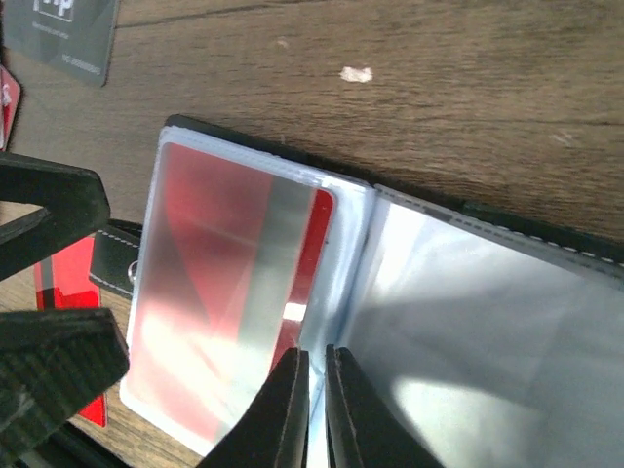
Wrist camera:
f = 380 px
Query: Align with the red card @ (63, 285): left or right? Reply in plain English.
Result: Left for the red card @ (63, 285).
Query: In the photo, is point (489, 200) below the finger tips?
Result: No.
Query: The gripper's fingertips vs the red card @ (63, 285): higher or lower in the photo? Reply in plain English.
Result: In the photo, the gripper's fingertips appear lower than the red card @ (63, 285).
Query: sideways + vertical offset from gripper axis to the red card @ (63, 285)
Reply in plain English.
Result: It's 11.7 centimetres to the left and 2.4 centimetres down.
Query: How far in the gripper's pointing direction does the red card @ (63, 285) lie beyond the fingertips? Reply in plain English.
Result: Approximately 7.5 centimetres.
